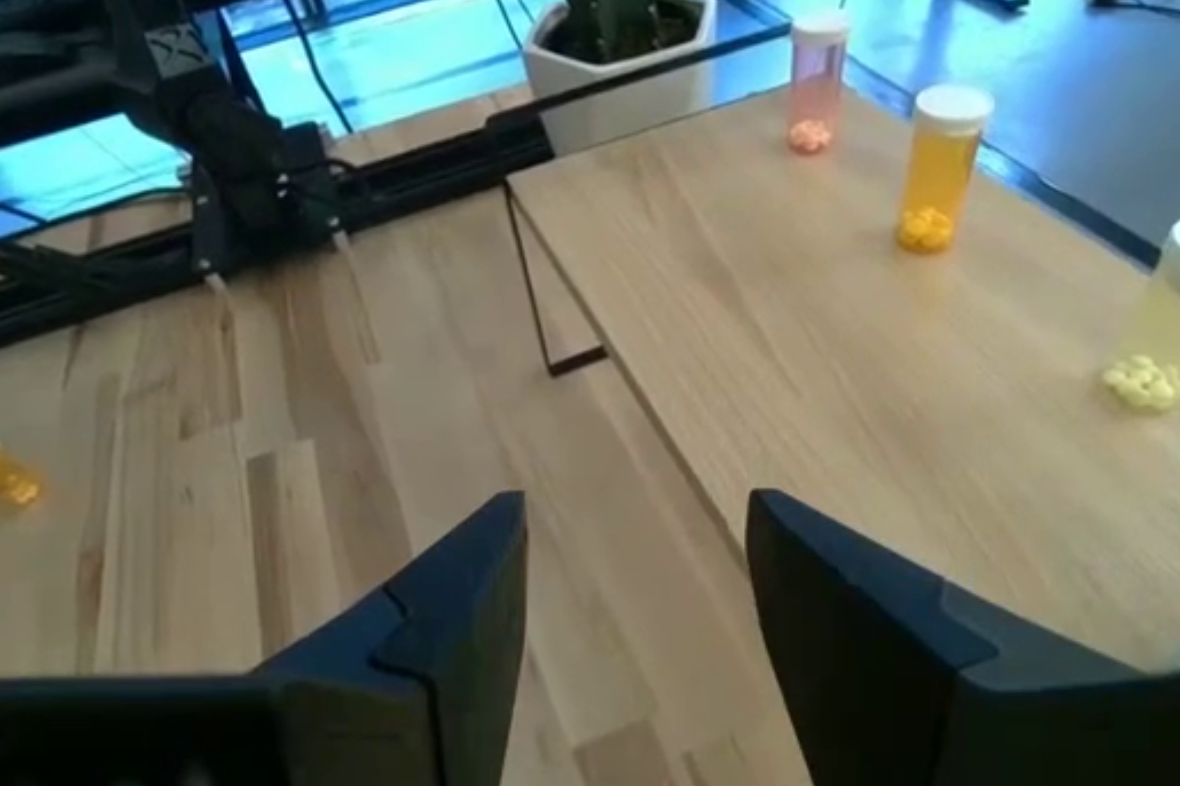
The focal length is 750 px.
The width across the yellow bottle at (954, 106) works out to 2.5 cm.
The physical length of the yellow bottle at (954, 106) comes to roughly 6.4 cm.
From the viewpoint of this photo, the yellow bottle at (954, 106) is 26.9 cm away.
